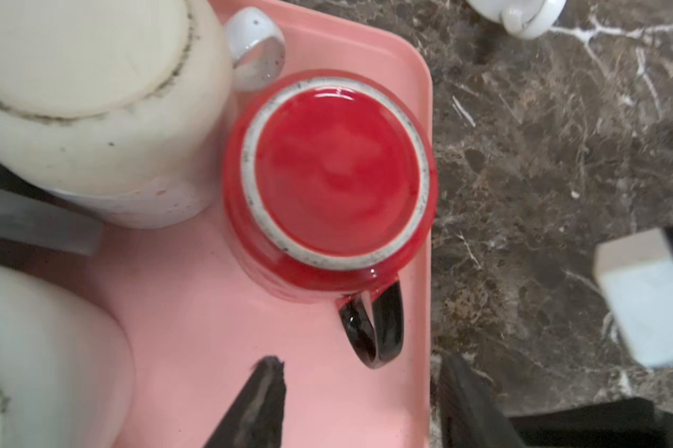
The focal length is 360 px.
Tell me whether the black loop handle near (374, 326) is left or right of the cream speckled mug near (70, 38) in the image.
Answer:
right
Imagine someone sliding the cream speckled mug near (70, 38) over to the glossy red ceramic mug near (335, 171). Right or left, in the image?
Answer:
right
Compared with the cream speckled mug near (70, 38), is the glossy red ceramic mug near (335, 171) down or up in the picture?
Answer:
down
